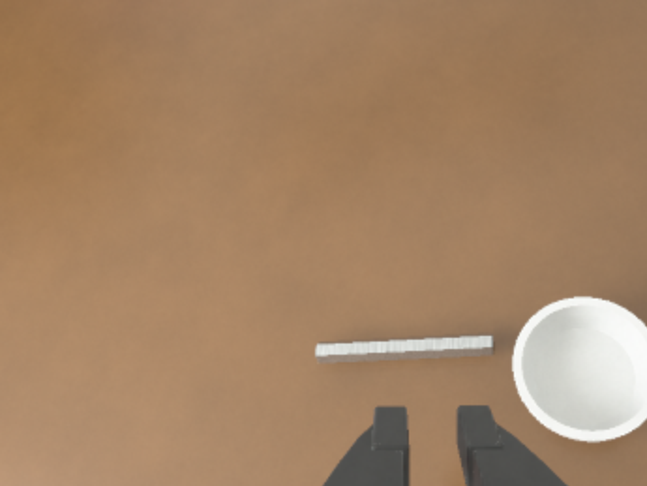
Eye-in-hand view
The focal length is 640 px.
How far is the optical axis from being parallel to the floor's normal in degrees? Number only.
30

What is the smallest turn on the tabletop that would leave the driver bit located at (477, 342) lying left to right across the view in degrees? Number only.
3

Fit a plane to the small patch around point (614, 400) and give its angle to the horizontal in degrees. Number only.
1

